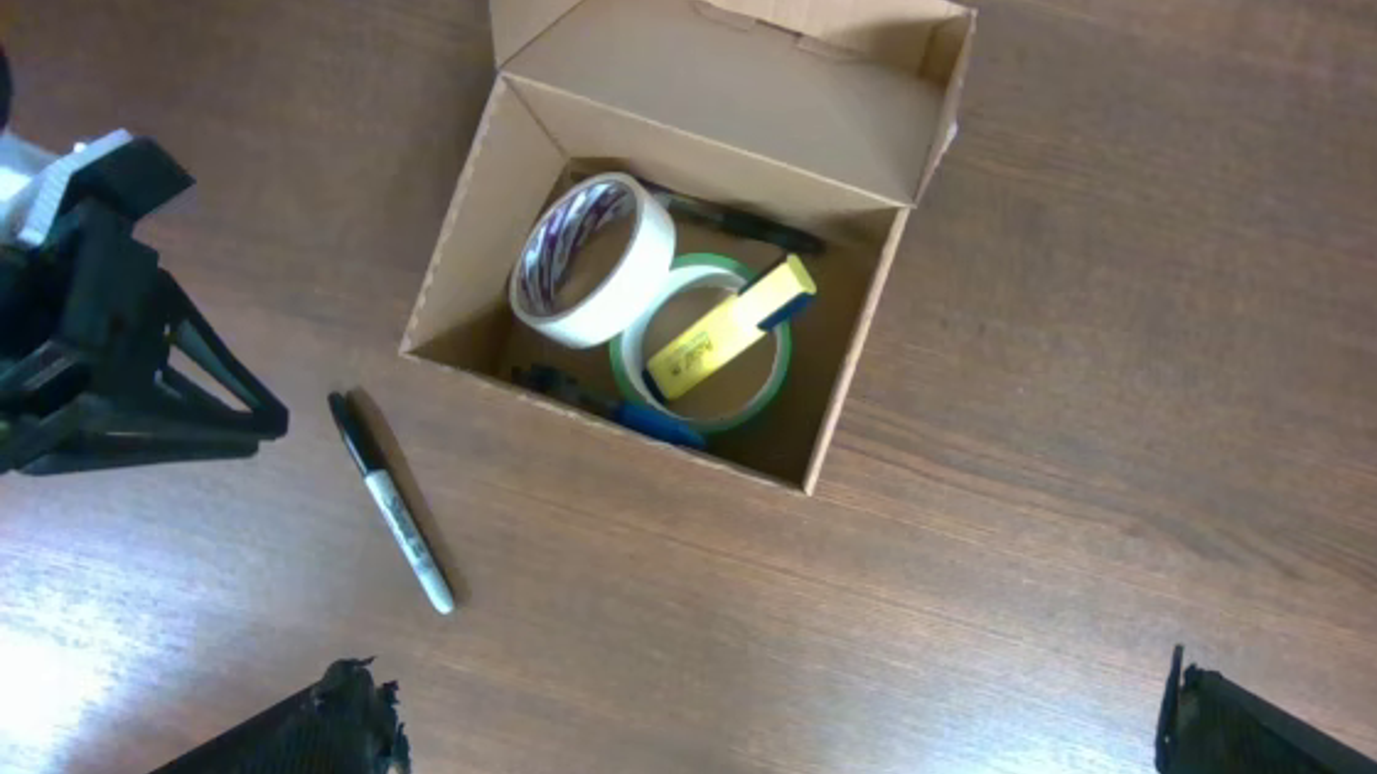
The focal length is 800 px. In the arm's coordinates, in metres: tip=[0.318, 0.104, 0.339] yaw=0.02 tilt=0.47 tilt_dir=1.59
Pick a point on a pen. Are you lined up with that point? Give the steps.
Pen: at (352, 428)
Spot straight below the gripper: (780, 508)
Error right in the image ≈ -0.237 m
Error up in the image ≈ 0.043 m
Image right, in the arm's axes = (cos(yaw), sin(yaw)) = (cos(0.02), sin(0.02)) = (1.000, 0.020)
Image up, in the arm's axes = (-sin(yaw), cos(yaw)) = (-0.020, 1.000)
Move = error right × image right + error up × image up = -0.237 × (1.000, 0.020) + 0.043 × (-0.020, 1.000) = (-0.238, 0.038) m
Goal = tip + move = (0.318, 0.104) + (-0.238, 0.038) = (0.080, 0.142) m
Length of the move = √((-0.238)² + 0.038²) = 0.241 m
Lined up (within 0.02 m)? 0.241 ≥ 0.02, so no
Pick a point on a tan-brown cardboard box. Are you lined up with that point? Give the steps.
Tan-brown cardboard box: at (763, 89)
Spot straight below the gripper: (780, 508)
Error right in the image ≈ -0.009 m
Error up in the image ≈ 0.208 m
Image right, in the arm's axes = (cos(yaw), sin(yaw)) = (cos(0.02), sin(0.02)) = (1.000, 0.020)
Image up, in the arm's axes = (-sin(yaw), cos(yaw)) = (-0.020, 1.000)
Move = error right × image right + error up × image up = -0.009 × (1.000, 0.020) + 0.208 × (-0.020, 1.000) = (-0.013, 0.208) m
Goal = tip + move = (0.318, 0.104) + (-0.013, 0.208) = (0.305, 0.312) m
Length of the move = √((-0.013)² + 0.208²) = 0.208 m
Lined up (within 0.02 m)? 0.208 ≥ 0.02, so no
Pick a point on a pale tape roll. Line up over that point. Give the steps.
Pale tape roll: at (608, 197)
Spot straight below the gripper: (780, 508)
Error right in the image ≈ -0.092 m
Error up in the image ≈ 0.165 m
Image right, in the arm's axes = (cos(yaw), sin(yaw)) = (cos(0.02), sin(0.02)) = (1.000, 0.020)
Image up, in the arm's axes = (-sin(yaw), cos(yaw)) = (-0.020, 1.000)
Move = error right × image right + error up × image up = -0.092 × (1.000, 0.020) + 0.165 × (-0.020, 1.000) = (-0.095, 0.163) m
Goal = tip + move = (0.318, 0.104) + (-0.095, 0.163) = (0.223, 0.267) m
Length of the move = √((-0.095)² + 0.163²) = 0.189 m
Lined up before the move (within 0.02 m)? 0.189 ≥ 0.02, so no
